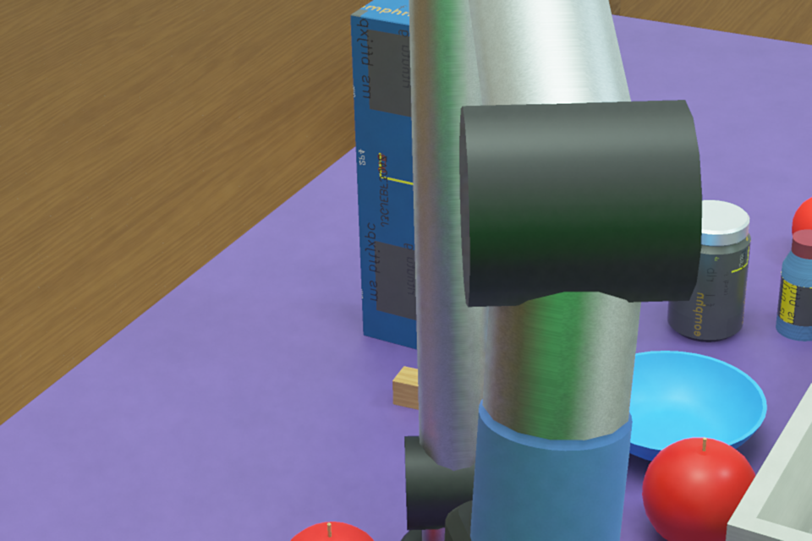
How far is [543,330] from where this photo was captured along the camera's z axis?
49.5 cm

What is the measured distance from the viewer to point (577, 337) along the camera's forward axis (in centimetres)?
49.4

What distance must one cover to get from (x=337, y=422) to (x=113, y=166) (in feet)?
6.473

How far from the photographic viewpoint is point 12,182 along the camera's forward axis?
3.142 m

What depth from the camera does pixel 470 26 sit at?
970mm

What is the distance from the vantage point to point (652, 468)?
3.787 ft

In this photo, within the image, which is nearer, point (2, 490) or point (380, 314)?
point (2, 490)

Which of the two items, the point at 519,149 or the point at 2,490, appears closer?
the point at 519,149

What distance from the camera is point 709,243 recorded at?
136.2cm

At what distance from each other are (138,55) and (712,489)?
109.88 inches

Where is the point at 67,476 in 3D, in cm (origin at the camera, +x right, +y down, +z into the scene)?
(-26.3, 16.0, 126.0)

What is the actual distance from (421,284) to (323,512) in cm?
26.1

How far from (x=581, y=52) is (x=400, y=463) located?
2.575 ft

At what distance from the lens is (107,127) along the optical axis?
336.1 centimetres

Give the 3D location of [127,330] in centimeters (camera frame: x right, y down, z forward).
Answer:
(-24.9, 5.4, 144.9)

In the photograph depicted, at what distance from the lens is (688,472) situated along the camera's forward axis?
3.707 ft
